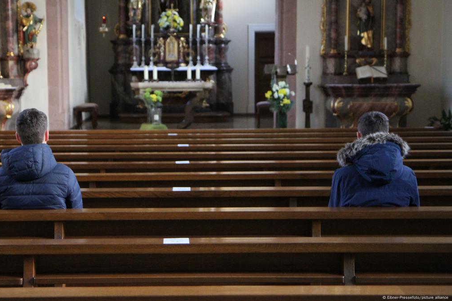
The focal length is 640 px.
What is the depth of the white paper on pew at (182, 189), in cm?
322.0
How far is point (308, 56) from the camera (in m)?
10.000
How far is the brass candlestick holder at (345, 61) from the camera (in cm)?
1032.8
